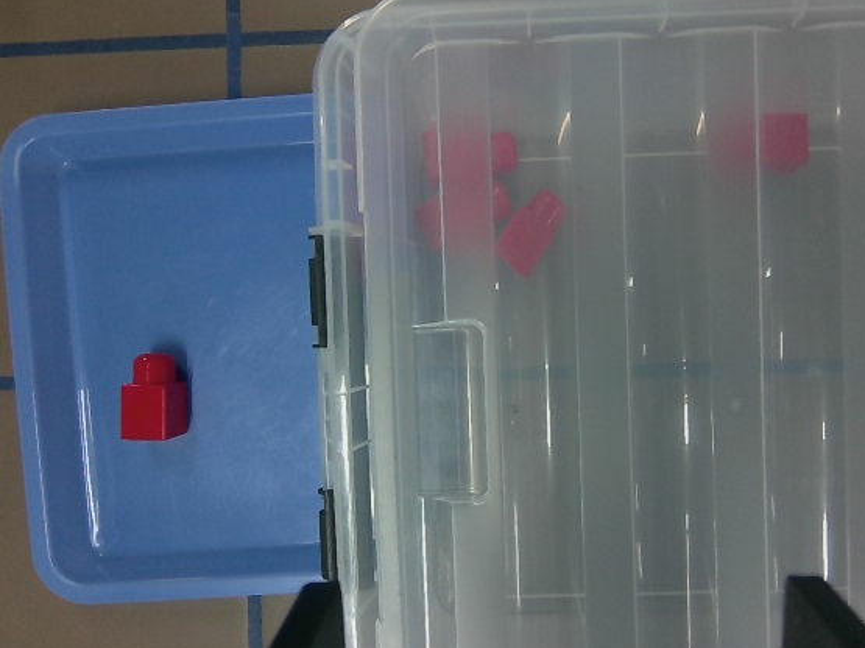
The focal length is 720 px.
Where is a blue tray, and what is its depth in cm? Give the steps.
Pixel: (70, 268)
Edge pixels: (155, 107), (167, 600)
Size in pixels = sqrt((167 - 155)**2 + (600 - 107)**2) = 493 px
True size ~ 33.4 cm
Distance from the camera = focal length * true size / size in pixels = 720 * 33.4 / 493 = 48.8 cm
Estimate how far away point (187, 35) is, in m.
0.498
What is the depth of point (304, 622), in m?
0.127
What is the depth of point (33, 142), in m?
0.482
